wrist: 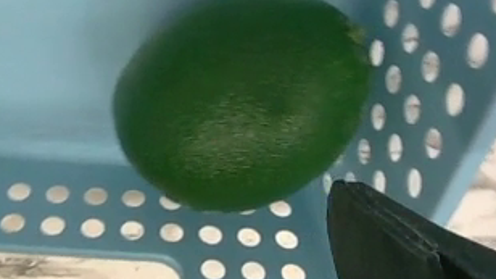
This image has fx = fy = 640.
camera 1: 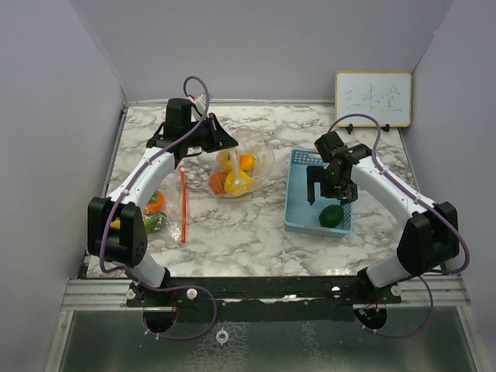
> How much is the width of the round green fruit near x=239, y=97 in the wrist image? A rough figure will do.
Around 8 centimeters
